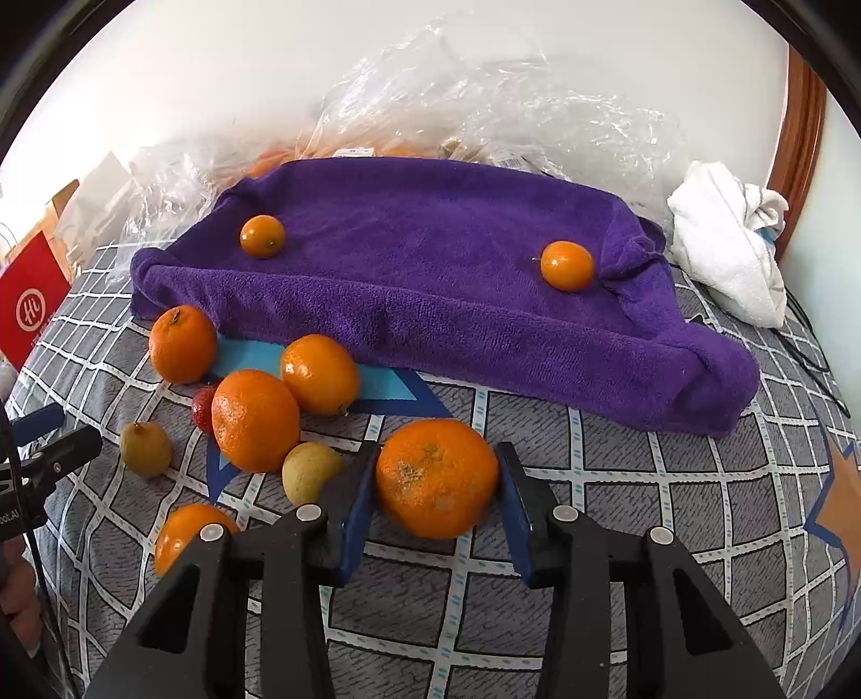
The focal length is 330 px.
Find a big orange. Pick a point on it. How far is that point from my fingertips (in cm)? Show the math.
Where the fingertips would meet: at (439, 457), depth ≈ 12.9 cm
Big orange: at (437, 479), depth ≈ 9.2 cm
Forward = object depth - fingertip depth = 9.2 - 12.9 = -3.7 cm
Right of the fingertips ≈ -0.1 cm
Down from the fingertips ≈ -0.4 cm
Distance = √(forward² + right² + down²) = √((-3.7)² + (-0.1)² + (-0.4)²) = 3.7 cm
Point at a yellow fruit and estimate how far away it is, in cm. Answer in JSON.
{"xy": [310, 471], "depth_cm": 10.1}
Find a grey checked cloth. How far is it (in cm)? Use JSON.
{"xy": [673, 511], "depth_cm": 10.5}
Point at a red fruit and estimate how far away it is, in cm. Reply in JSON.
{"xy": [203, 409], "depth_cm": 11.4}
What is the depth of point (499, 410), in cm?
14.1
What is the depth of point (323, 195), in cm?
27.5
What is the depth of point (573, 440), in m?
0.130
